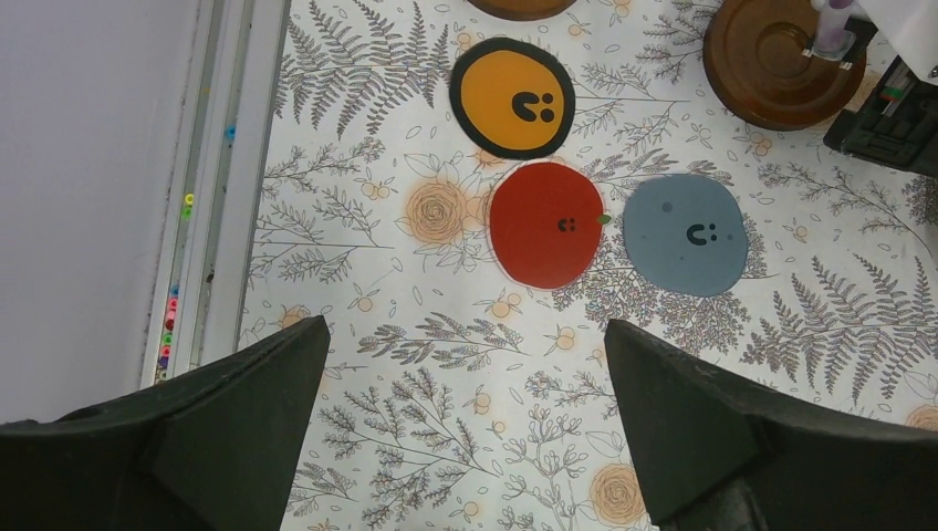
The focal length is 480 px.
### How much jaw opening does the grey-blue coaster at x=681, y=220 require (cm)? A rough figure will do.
Best guess: 8 cm.

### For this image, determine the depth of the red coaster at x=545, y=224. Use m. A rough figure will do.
It's 0.32 m away.

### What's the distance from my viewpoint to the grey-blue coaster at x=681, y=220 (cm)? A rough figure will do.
Roughly 32 cm from the viewpoint.

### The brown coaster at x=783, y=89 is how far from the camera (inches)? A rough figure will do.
Looks like 13 in.

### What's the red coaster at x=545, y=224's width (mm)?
About 76 mm across.

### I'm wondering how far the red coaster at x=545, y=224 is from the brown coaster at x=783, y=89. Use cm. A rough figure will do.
approx 19 cm

